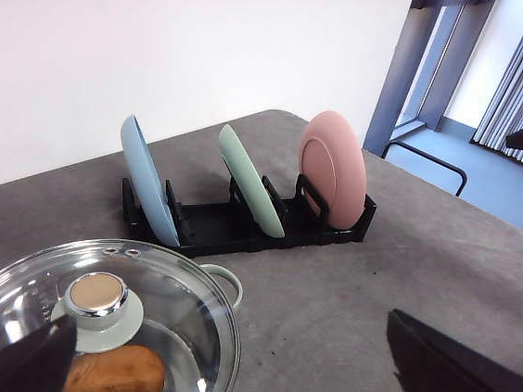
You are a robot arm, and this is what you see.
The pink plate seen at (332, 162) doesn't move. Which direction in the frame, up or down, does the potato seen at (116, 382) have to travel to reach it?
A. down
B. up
B.
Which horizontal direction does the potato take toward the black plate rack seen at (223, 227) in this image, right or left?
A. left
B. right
B.
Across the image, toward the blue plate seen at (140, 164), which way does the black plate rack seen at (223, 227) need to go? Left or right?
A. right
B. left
B.
